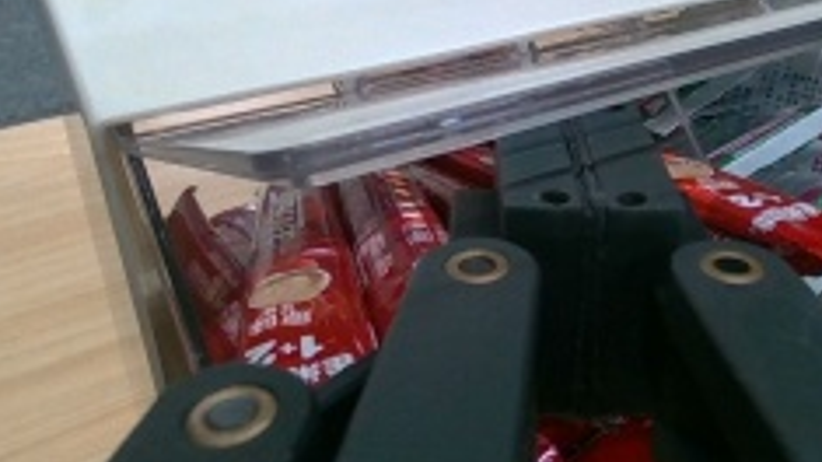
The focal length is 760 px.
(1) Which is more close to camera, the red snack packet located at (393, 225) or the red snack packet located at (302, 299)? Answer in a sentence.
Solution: The nearer one is the red snack packet located at (302, 299).
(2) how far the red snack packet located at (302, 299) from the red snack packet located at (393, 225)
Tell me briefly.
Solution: Somewhere around 31 millimetres.
